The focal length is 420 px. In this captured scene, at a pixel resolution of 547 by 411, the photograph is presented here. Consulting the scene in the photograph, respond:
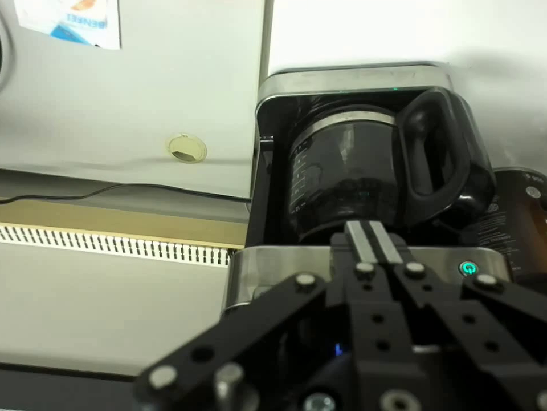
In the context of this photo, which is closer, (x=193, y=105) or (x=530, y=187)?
(x=530, y=187)

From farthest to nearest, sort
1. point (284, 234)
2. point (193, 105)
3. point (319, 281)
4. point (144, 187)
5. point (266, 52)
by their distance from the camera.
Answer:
1. point (144, 187)
2. point (193, 105)
3. point (266, 52)
4. point (284, 234)
5. point (319, 281)

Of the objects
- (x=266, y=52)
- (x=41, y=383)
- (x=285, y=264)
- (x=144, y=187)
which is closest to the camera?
(x=285, y=264)

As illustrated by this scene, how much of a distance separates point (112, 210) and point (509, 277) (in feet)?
2.291

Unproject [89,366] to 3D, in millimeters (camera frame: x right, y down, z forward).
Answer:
(-272, 239, 631)

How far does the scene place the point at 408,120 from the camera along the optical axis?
1.202ft

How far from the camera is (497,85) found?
0.439m

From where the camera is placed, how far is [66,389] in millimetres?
598

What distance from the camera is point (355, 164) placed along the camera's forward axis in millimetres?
351

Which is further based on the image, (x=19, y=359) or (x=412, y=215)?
(x=19, y=359)

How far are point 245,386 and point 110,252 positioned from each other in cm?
73.9

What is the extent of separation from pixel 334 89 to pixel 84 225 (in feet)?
1.794

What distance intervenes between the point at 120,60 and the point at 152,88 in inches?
2.44

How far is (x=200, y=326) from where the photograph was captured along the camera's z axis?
681 millimetres

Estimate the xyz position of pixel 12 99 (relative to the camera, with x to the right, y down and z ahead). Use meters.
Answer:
(-0.450, -0.184, 0.739)

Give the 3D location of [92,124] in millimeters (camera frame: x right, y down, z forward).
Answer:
(-324, -145, 763)

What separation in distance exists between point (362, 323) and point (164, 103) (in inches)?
26.47

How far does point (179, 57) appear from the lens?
0.636m

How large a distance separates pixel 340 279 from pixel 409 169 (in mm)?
231

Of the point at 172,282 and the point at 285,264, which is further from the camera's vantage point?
the point at 172,282

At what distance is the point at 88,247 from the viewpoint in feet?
2.512

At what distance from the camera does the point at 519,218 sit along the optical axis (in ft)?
1.439

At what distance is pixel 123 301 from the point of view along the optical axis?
2.321 ft
